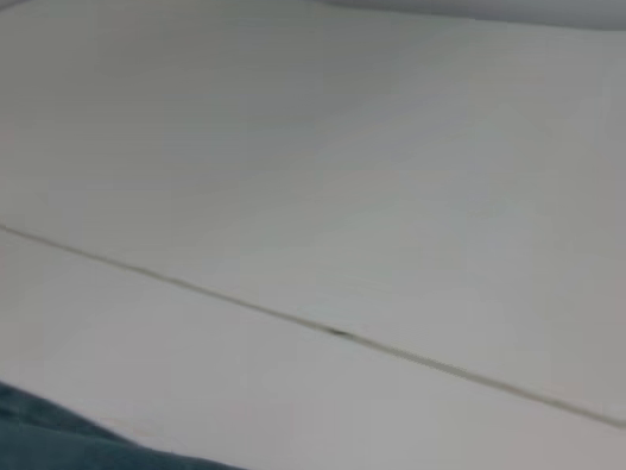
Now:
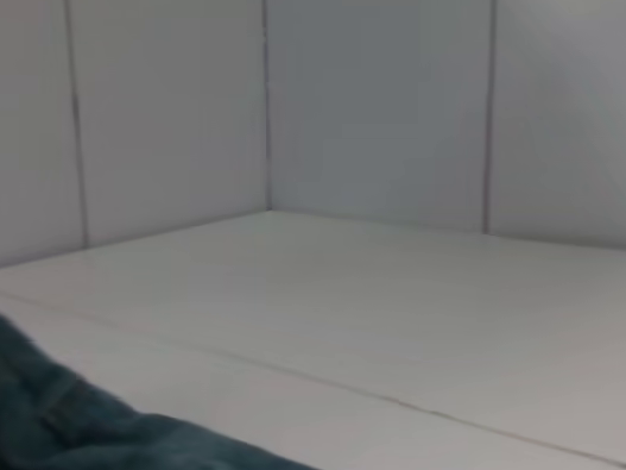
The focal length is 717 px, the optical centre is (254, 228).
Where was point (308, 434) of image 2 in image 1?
[36, 326]
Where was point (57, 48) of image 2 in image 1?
out of view
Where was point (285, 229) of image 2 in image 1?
[100, 6]
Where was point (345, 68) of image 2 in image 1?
out of view
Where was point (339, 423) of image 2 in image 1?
[74, 305]
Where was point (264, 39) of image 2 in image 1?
out of view
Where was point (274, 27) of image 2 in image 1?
out of view
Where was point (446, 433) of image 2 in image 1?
[175, 307]
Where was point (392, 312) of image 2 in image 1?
[180, 131]
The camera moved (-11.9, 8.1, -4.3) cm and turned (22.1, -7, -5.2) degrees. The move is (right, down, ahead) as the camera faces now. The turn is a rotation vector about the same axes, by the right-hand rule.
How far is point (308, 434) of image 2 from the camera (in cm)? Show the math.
Same point in image 1: (36, 326)
Lens distortion: small
Corrected for the turn = (36, 326) rotated by (-22.1, 7, 5.2) degrees = (85, 611)
Shift in x = 85 - 308 = -223 px
Pixels from centre = 85 - 254 = -169 px
Depth = (focal length * move right - pixels from centre * move ahead) / shift = (717 * (-11.9) - (-169) * (-4.3)) / (-223) = (-8532.3 - 726.7) / (-223) = -9259 / (-223) = 41.5 cm
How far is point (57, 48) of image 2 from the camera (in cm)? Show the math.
Same point in image 1: out of view, so can't triangulate
Depth ≈ 87.8 cm
